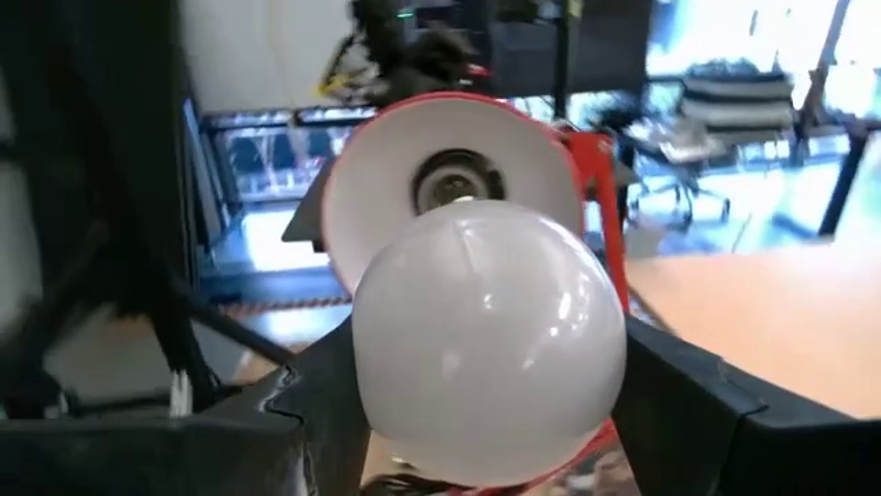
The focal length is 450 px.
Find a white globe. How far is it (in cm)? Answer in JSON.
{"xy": [487, 316], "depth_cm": 8.1}
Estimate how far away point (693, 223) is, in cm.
313.7
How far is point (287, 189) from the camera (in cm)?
319.5
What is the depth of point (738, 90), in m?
1.915
